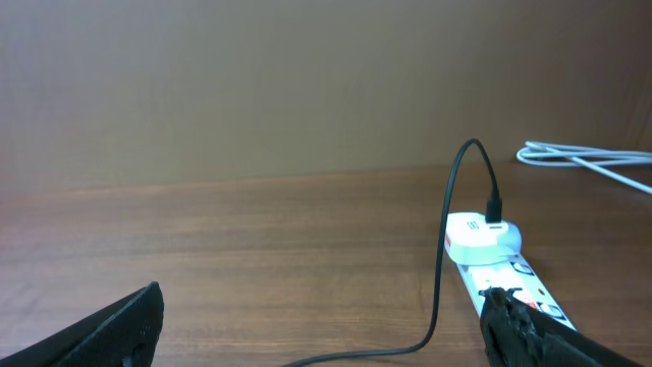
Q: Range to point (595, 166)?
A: Around 20.7 inches.
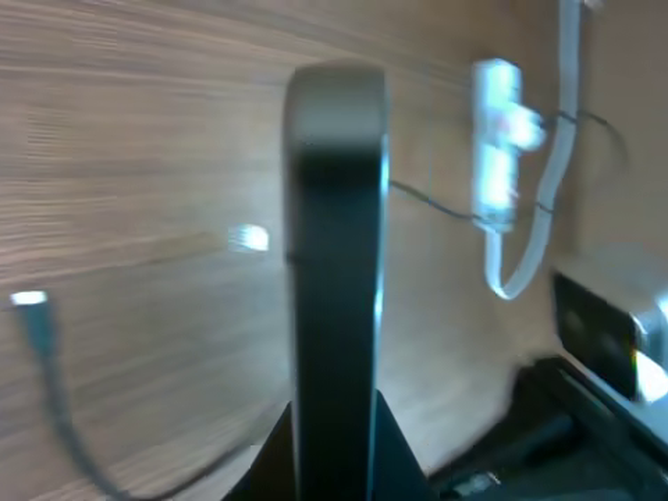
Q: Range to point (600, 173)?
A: Around 32.5 inches.
